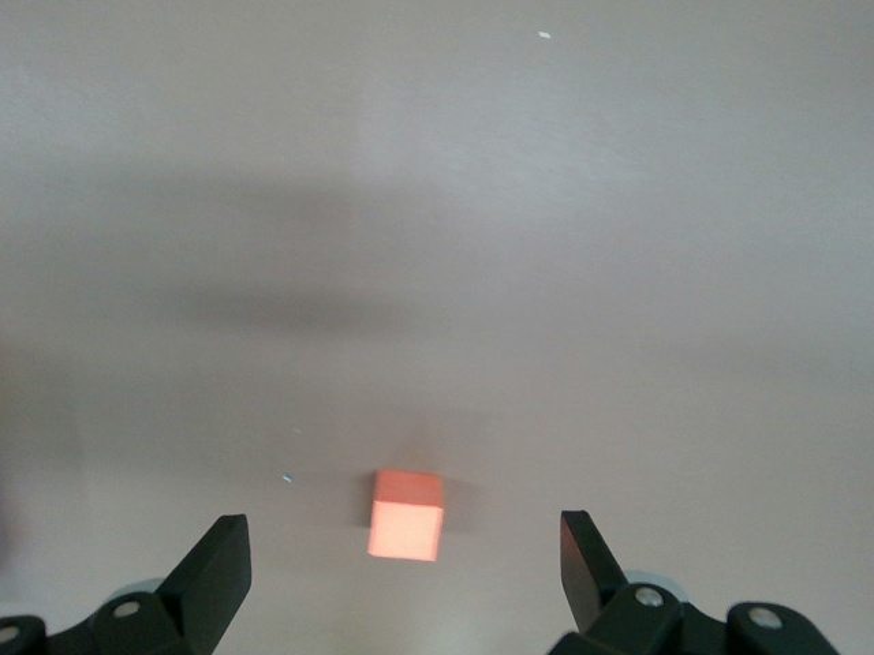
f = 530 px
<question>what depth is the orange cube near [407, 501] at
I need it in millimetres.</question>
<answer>498</answer>
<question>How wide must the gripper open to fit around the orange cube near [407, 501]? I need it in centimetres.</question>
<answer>6.4</answer>
